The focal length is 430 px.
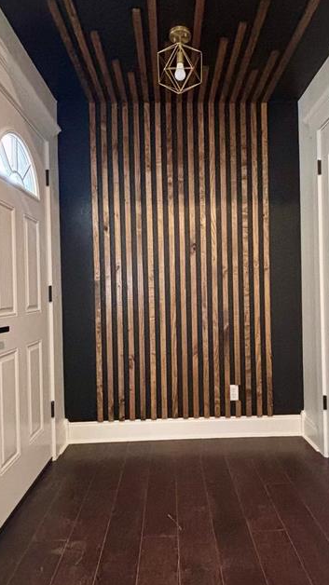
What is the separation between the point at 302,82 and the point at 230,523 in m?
2.68

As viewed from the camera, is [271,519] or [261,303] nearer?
[271,519]

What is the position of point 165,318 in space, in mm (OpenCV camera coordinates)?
(11, 189, 3147)

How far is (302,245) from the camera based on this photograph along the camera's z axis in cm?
311

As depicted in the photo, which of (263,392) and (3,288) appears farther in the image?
(263,392)

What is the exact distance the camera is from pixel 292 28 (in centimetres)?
221

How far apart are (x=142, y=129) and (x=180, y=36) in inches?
37.7

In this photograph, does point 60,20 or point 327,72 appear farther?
point 327,72

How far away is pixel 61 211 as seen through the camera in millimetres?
3174

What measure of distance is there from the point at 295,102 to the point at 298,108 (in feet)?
0.18

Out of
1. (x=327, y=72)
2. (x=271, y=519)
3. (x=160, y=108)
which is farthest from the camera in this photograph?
(x=160, y=108)

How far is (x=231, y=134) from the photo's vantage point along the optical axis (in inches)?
123

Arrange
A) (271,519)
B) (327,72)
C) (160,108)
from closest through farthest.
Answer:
1. (271,519)
2. (327,72)
3. (160,108)

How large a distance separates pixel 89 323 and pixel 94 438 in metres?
0.84

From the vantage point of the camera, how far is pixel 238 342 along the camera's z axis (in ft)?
10.3

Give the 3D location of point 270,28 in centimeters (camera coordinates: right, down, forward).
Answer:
(55, -136, 220)

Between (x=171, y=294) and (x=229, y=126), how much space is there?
1.30 meters

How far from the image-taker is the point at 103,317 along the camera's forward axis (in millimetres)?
3156

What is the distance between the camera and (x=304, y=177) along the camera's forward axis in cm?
303

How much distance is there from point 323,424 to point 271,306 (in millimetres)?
892

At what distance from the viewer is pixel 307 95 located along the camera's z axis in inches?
115

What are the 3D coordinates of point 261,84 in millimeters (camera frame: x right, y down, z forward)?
(639, -1365, 2795)

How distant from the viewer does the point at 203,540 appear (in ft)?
6.10
